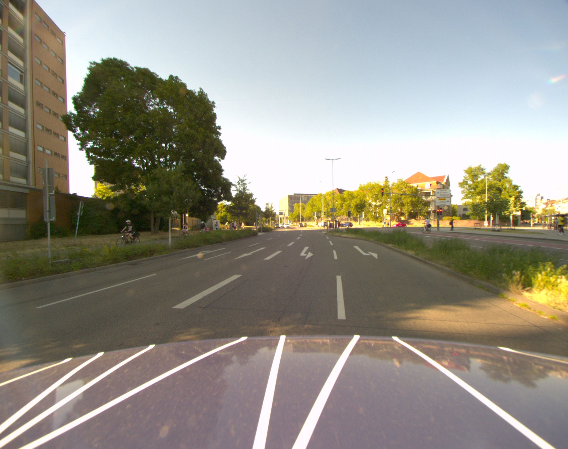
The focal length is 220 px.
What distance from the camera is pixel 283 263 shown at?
30.4ft

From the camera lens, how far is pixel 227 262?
10.2 metres

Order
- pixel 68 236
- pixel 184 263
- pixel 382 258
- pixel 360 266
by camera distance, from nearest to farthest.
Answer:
pixel 360 266 → pixel 382 258 → pixel 184 263 → pixel 68 236

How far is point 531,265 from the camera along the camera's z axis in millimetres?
5428

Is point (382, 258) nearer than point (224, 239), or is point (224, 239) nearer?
point (382, 258)

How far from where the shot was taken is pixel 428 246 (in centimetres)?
1221

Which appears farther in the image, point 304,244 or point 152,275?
point 304,244

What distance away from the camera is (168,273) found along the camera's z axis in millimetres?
8071

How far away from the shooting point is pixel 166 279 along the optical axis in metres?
7.21

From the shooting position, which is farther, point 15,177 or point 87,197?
point 15,177

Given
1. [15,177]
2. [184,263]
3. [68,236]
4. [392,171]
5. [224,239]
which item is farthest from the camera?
[392,171]

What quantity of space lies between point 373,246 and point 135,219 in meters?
32.6

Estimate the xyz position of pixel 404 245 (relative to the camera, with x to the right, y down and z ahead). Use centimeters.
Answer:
(616, 110, 1116)

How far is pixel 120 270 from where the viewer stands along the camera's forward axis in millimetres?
9076

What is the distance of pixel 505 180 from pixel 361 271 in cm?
9734

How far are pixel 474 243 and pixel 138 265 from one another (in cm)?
2065

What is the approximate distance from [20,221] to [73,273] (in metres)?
20.2

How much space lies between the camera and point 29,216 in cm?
2035

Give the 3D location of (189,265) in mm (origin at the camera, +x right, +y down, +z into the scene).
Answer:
(-4244, 1828, 9718)

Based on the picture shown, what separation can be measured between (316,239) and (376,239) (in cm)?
648

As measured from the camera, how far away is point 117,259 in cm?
969

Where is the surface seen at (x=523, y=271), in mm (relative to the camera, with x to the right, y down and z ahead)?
(5074, 986, 4621)

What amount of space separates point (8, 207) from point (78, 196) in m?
7.84
